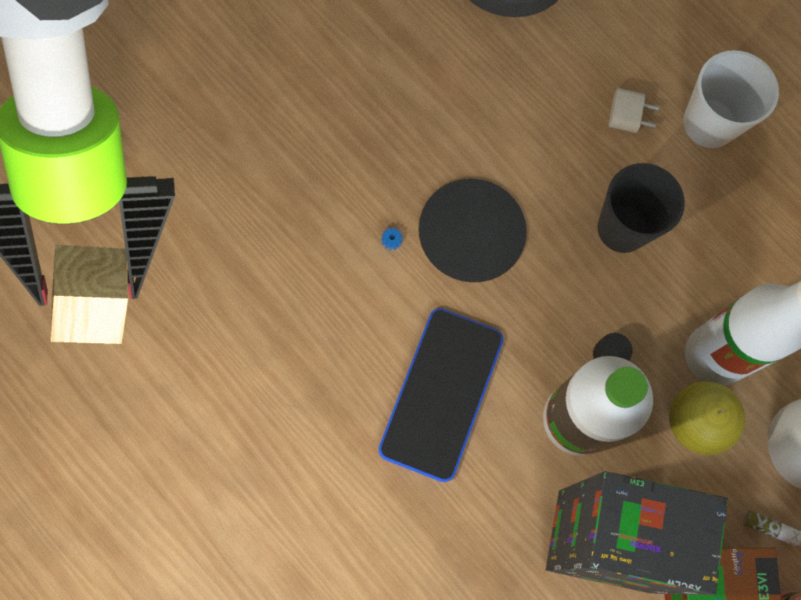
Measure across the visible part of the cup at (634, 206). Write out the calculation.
Actual size ≈ 8.3 cm
Edges: (597, 227), (677, 182)
Apparent size = √((677 - 597)² + (227 - 182)²) = 92 px
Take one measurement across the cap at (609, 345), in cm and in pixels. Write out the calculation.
Actual size ≈ 3.3 cm
Edges: (595, 345), (631, 346)
Apparent size = √((631 - 595)² + (346 - 345)²) = 36 px
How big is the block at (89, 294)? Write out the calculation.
Actual size ≈ 6.6 cm
Edges: (88, 342), (91, 247)
Apparent size = √((91 - 88)² + (342 - 247)²) = 95 px
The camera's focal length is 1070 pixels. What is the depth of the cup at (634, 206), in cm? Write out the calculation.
Distance from the camera = focal length · actual size / apparent size = 1070 · 8.3 / 92 = 96.5 cm
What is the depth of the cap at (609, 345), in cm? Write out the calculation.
Distance from the camera = focal length · actual size / apparent size = 1070 · 3.3 / 36 = 98.1 cm
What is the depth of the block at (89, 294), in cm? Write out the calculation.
Distance from the camera = focal length · actual size / apparent size = 1070 · 6.6 / 95 = 74.3 cm
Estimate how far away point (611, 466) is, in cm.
96.1
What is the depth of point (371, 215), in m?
1.010
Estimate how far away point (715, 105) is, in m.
1.057
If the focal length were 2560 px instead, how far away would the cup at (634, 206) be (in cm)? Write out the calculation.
Distance from the camera = focal length · actual size / apparent size = 2560 · 8.3 / 92 = 231.0 cm
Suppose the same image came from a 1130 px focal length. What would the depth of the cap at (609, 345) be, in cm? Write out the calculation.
Distance from the camera = focal length · actual size / apparent size = 1130 · 3.3 / 36 = 103.6 cm
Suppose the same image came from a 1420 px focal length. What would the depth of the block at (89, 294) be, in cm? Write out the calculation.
Distance from the camera = focal length · actual size / apparent size = 1420 · 6.6 / 95 = 98.7 cm
